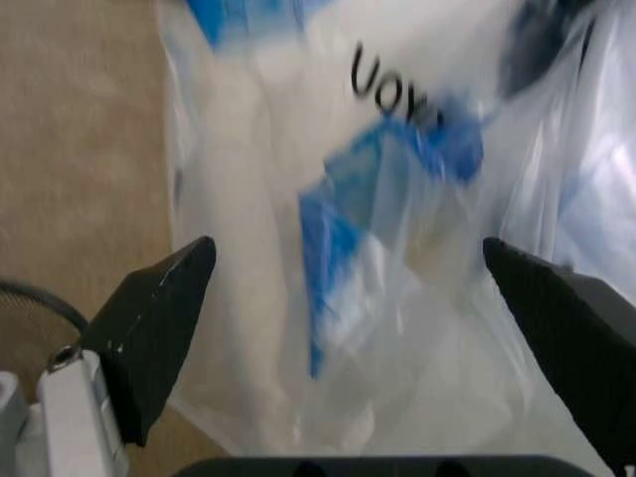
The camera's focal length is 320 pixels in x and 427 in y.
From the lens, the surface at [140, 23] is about 126cm away.
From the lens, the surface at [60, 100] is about 81cm away.
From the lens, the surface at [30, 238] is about 58cm away.
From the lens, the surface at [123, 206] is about 71cm away.
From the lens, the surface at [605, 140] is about 16cm away.
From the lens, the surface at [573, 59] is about 17cm away.
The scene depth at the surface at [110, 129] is 83cm.
